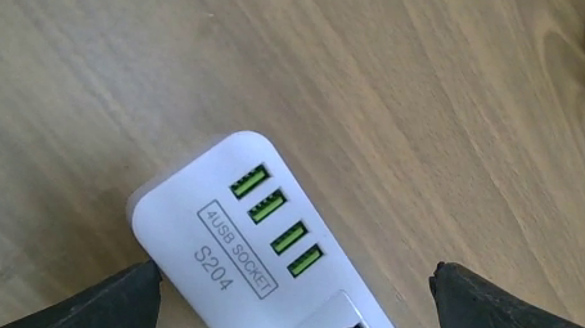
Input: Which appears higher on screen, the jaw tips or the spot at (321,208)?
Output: the spot at (321,208)
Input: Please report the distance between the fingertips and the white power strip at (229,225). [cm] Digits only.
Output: 2.5
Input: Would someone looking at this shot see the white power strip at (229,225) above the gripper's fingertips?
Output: yes
